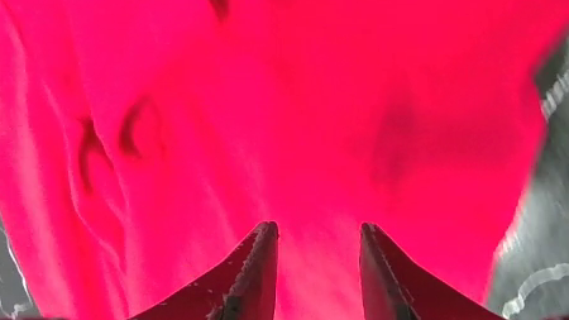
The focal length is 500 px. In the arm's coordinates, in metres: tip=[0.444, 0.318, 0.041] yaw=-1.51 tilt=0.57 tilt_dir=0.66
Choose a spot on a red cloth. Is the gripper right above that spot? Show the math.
Red cloth: pixel (306, 52)
Going straight down, the gripper lands at: (333, 209)
Error right in the image ≈ -0.007 m
Error up in the image ≈ 0.052 m
Image right, in the arm's axes = (cos(yaw), sin(yaw)) = (cos(-1.51), sin(-1.51)) = (0.061, -0.998)
Image up, in the arm's axes = (-sin(yaw), cos(yaw)) = (0.998, 0.061)
Move = error right · image right + error up · image up = -0.007 · (0.061, -0.998) + 0.052 · (0.998, 0.061) = (0.051, 0.010) m
New position = tip + move = (0.444, 0.318) + (0.051, 0.010) = (0.495, 0.328) m
Distance to move = √(0.051² + 0.010²) = 0.052 m
Lined up (within 0.02 m)? 0.052 ≥ 0.02, so no
